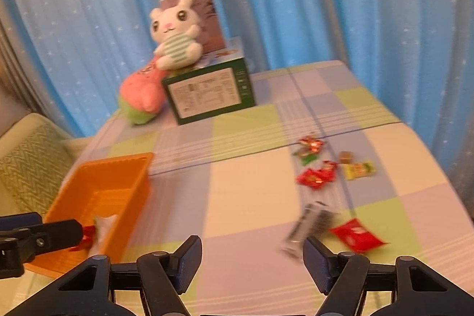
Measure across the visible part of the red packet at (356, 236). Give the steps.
Physical size: about 3.1 cm
Endpoints: (348, 247), (365, 227)
Size in the image = sqrt((365 - 348)^2 + (247 - 227)^2) = 26 px
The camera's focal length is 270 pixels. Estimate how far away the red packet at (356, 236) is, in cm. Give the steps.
Depth = focal length * physical size / size in the image = 270 * 3.1 / 26 = 32.2 cm
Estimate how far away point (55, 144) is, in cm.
113.3
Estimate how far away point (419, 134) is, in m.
0.934
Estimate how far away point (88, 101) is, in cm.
121.0
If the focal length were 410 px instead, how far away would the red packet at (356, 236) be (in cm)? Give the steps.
Depth = focal length * physical size / size in the image = 410 * 3.1 / 26 = 48.9 cm
